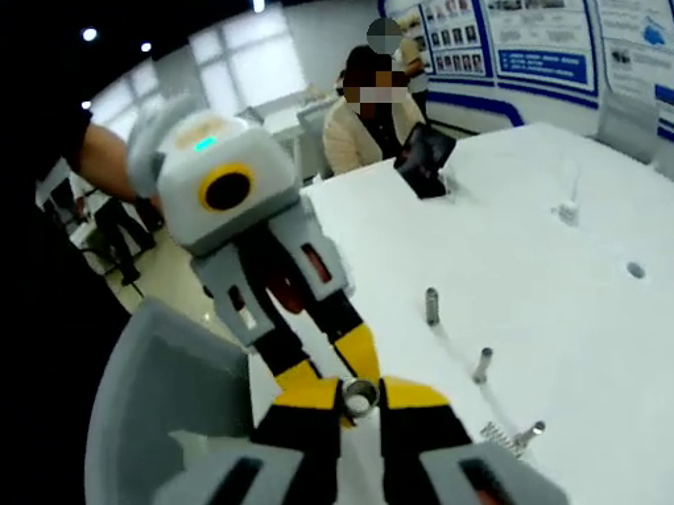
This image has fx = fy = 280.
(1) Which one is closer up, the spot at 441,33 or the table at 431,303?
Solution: table at 431,303
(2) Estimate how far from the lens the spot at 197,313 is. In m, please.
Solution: 1.75
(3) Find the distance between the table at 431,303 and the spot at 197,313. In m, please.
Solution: 1.86
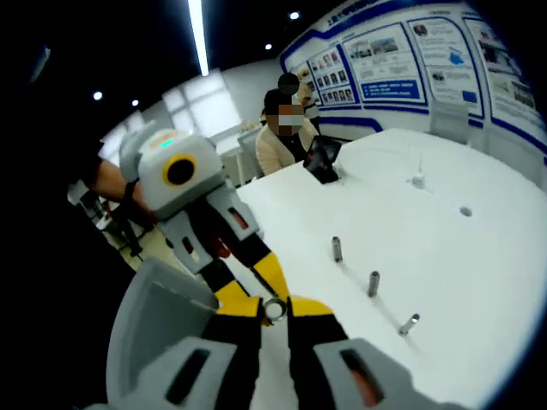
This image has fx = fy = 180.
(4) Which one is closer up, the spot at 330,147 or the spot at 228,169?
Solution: spot at 330,147
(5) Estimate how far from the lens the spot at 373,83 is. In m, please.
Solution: 1.81
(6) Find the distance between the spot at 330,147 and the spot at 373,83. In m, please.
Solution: 2.27
